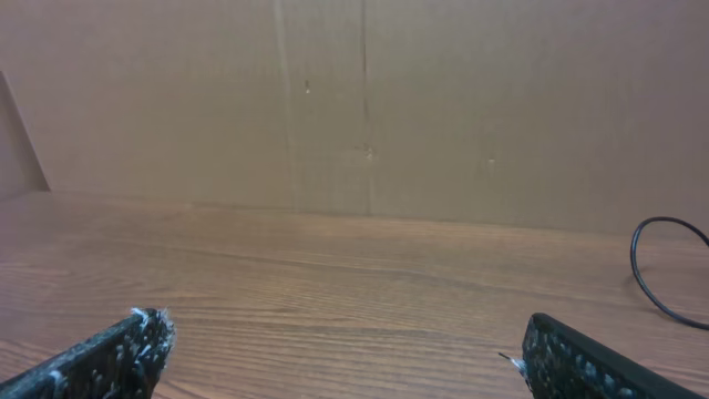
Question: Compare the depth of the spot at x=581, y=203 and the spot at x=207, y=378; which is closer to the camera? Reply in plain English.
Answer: The spot at x=207, y=378 is closest.

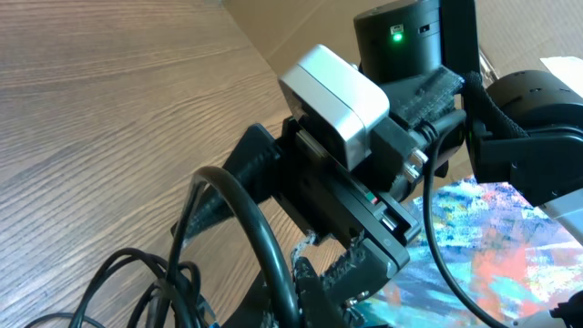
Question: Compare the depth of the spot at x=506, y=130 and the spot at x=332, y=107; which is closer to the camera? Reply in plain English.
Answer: The spot at x=332, y=107 is closest.

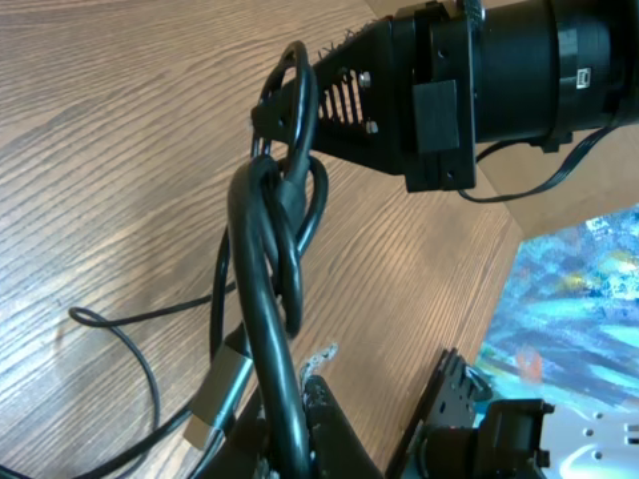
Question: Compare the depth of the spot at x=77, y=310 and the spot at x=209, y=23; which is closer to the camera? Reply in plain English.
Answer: The spot at x=77, y=310 is closest.

